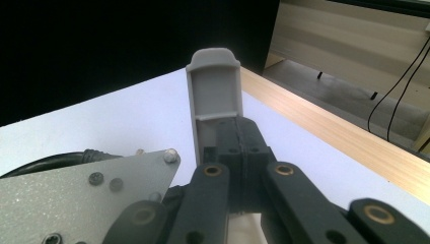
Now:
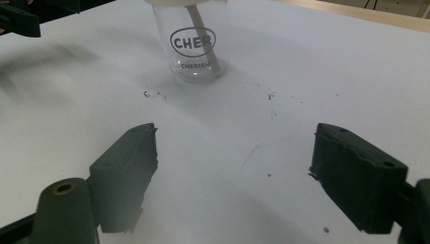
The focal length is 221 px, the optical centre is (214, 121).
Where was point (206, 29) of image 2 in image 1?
out of view
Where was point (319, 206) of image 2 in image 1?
out of view
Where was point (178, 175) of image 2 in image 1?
out of view
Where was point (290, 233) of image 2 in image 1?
out of view
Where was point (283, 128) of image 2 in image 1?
out of view
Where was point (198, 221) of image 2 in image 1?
out of view
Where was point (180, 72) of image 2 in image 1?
out of view
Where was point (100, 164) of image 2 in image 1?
on the gripper
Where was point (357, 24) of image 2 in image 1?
out of view
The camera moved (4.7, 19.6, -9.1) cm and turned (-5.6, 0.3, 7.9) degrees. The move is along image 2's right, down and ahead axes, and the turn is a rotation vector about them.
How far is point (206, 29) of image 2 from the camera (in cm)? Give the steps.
Match in image 1: out of view, so can't triangulate
Estimated depth ≈ 19.7 cm
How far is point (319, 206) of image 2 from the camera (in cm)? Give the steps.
Match in image 1: out of view, so can't triangulate
Estimated depth ≈ 13.9 cm
